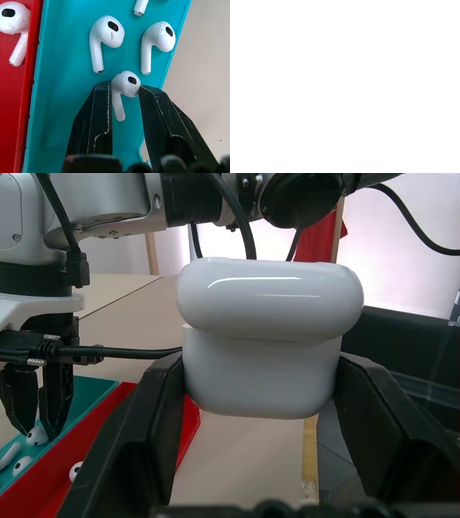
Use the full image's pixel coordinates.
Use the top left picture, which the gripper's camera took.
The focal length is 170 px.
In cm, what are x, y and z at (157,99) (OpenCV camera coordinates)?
(1.8, 0.6, 7.6)

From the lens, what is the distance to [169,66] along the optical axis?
0.109 metres

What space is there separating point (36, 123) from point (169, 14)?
89 millimetres

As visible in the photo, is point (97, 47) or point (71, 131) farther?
point (97, 47)

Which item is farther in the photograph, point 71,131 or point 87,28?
point 87,28

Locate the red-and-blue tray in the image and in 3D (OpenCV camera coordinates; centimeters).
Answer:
(63, 105), at (-3.0, 1.1, 9.9)

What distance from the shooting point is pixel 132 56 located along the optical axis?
100 mm

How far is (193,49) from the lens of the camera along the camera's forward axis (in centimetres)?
10.8

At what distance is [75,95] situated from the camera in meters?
0.099

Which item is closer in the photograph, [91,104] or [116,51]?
[91,104]

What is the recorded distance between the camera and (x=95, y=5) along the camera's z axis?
8.5 centimetres

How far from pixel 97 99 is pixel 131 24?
4.6 centimetres

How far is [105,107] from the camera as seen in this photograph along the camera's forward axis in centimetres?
6.9

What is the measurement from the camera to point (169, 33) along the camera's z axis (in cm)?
8.9

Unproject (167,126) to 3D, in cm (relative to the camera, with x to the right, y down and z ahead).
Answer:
(1.9, 1.4, 6.4)

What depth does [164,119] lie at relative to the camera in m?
0.067

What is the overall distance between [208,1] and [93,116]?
9.4 centimetres
